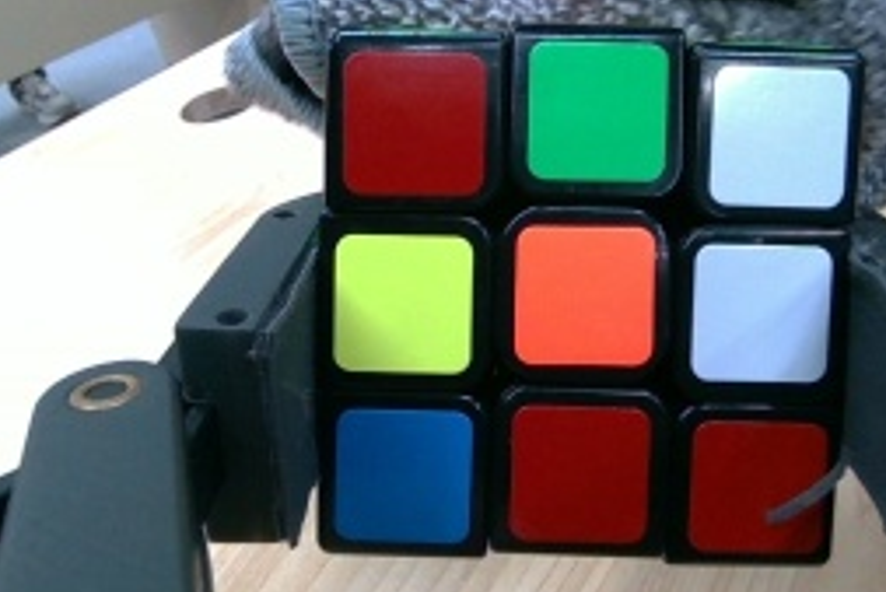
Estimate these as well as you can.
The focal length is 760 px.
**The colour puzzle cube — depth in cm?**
8.6 centimetres, roughly.

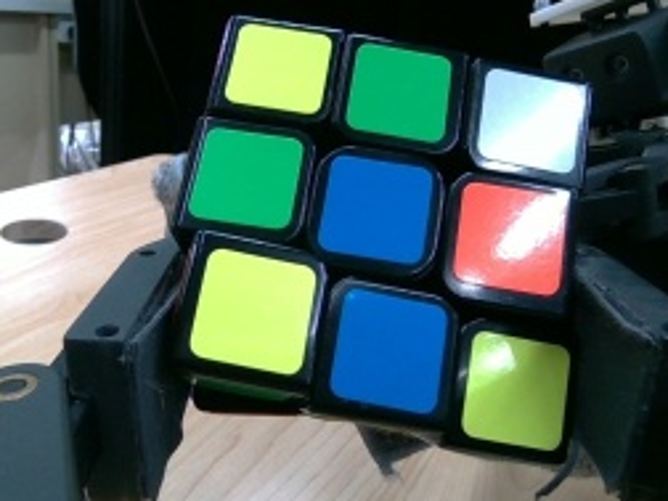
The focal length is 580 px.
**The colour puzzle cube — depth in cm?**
8.0 centimetres, roughly.

